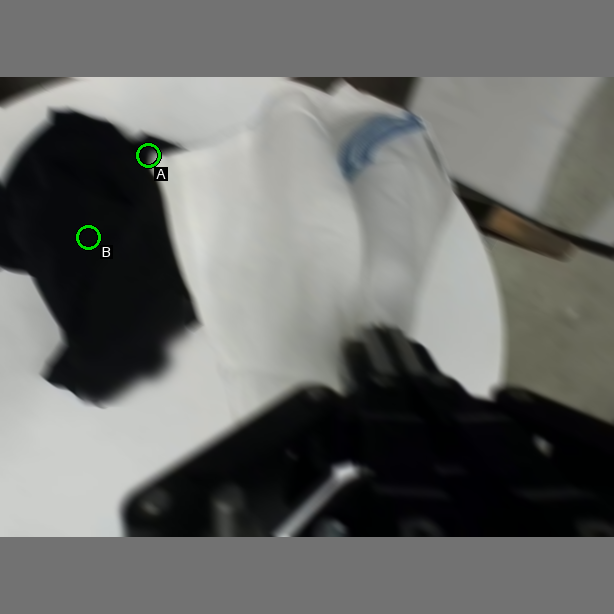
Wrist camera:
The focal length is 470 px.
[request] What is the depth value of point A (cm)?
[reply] Around 48.6 centimetres
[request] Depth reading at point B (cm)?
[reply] Around 46.9 centimetres
